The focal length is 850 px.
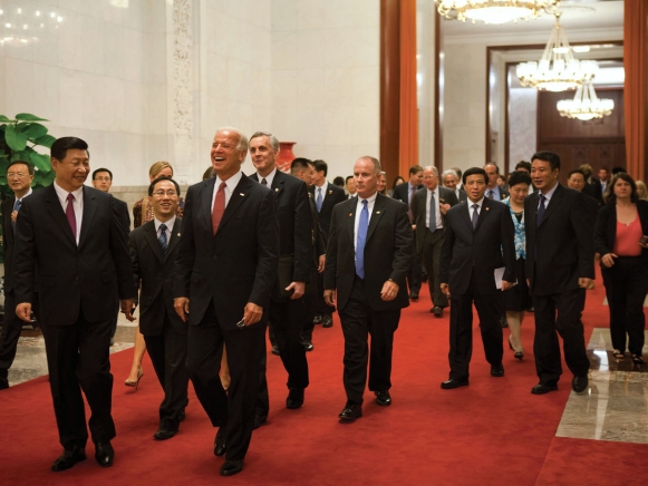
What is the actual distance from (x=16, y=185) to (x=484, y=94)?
18827 mm

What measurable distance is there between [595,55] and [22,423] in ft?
78.3

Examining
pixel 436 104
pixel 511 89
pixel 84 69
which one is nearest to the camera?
pixel 84 69

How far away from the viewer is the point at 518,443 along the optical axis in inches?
192

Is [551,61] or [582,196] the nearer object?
[582,196]

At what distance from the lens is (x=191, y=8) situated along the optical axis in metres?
12.5

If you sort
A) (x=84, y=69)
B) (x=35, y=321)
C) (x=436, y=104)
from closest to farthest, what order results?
(x=35, y=321)
(x=84, y=69)
(x=436, y=104)

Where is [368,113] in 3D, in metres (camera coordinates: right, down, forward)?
(0.81, -2.37, 15.54)

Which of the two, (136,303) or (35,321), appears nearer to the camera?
(136,303)

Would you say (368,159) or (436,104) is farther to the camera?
(436,104)

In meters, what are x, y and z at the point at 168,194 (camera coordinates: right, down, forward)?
(-0.92, -0.29, 5.07)

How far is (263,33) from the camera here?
15.4 metres

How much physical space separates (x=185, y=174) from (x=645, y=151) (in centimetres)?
901

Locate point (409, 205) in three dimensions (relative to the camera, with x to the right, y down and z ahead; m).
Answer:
(1.13, -0.49, 11.24)

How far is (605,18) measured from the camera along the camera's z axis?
21.8 metres

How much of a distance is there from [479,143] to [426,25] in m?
6.39

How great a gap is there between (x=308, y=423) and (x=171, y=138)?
7.90 metres

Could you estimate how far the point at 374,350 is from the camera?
5.62 meters

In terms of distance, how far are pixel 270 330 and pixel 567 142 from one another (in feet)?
80.9

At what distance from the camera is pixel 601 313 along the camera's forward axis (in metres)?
9.87

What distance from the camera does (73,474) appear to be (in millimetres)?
4250

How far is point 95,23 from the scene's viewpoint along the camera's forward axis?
11.0 metres

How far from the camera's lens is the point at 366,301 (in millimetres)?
5454
